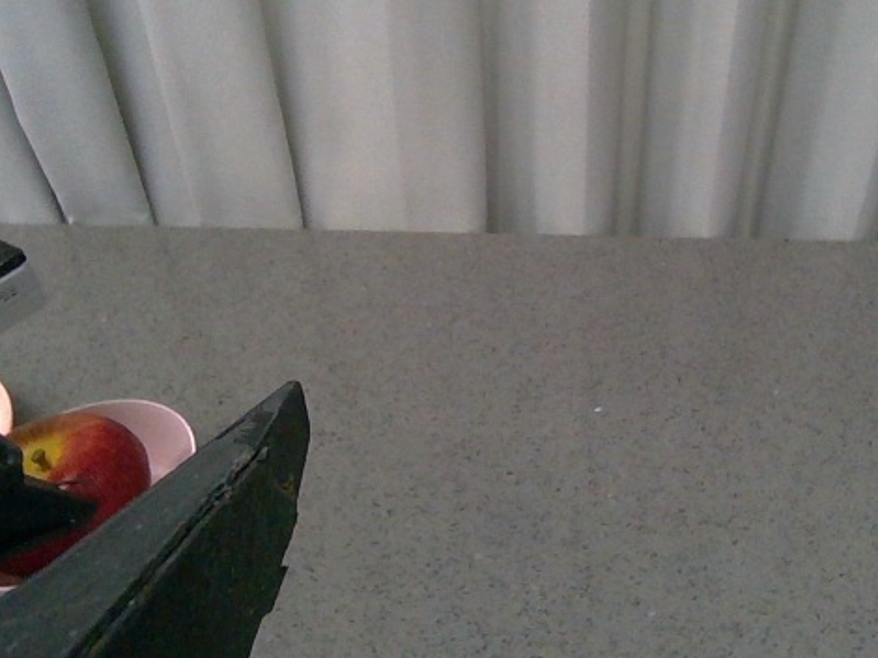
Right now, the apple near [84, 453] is 34.3 cm from the gripper tips.
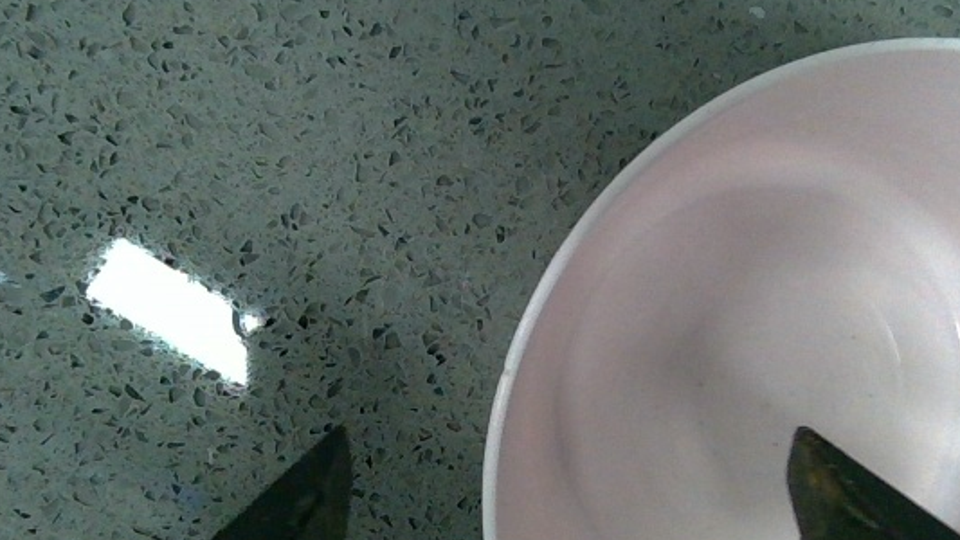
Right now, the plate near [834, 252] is 7.1 cm from the gripper tips.
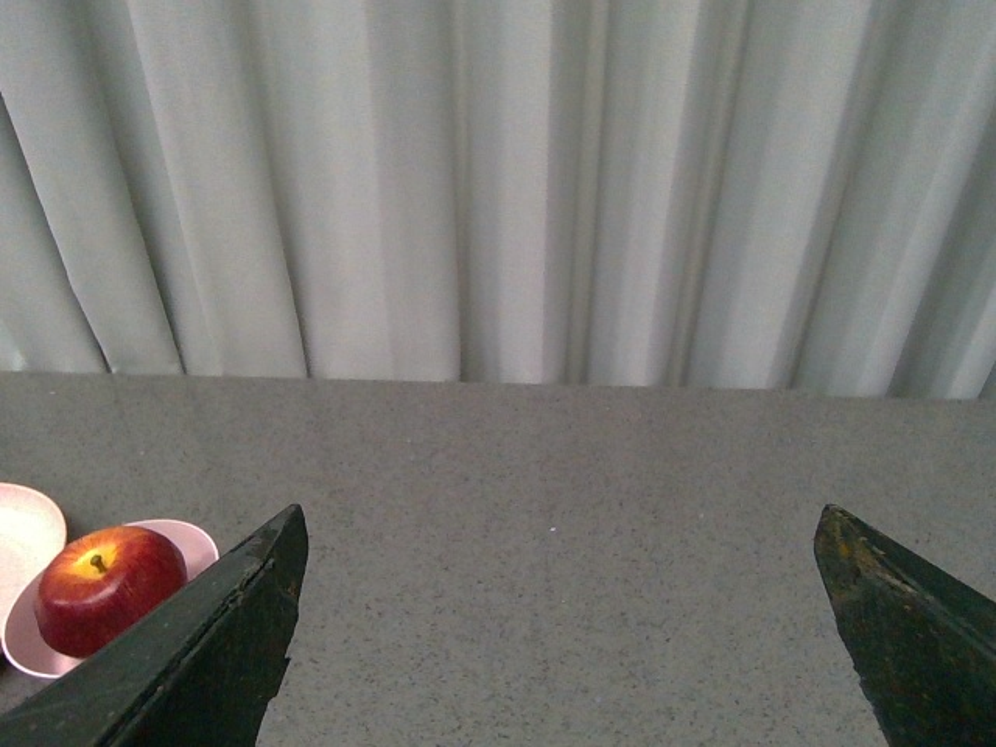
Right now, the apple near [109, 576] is 35.0 cm from the gripper tips.
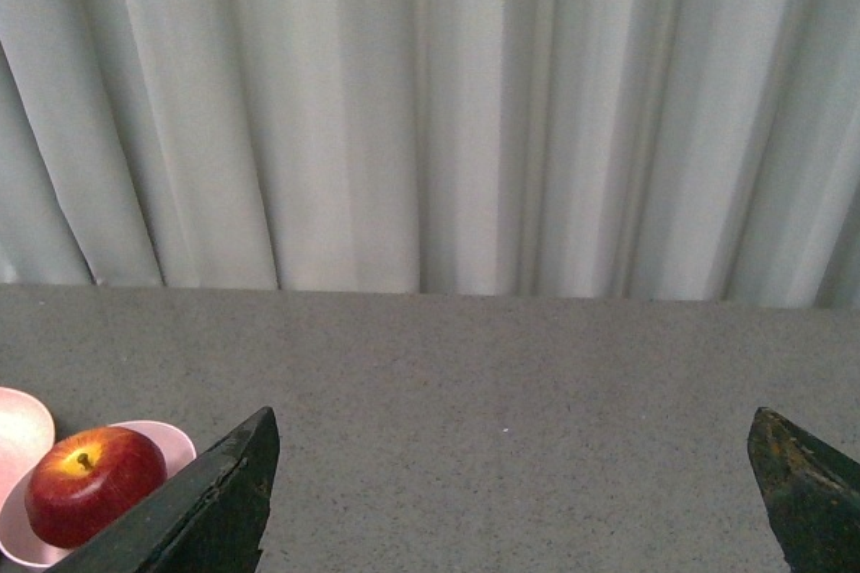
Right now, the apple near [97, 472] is 35.0 cm from the gripper tips.
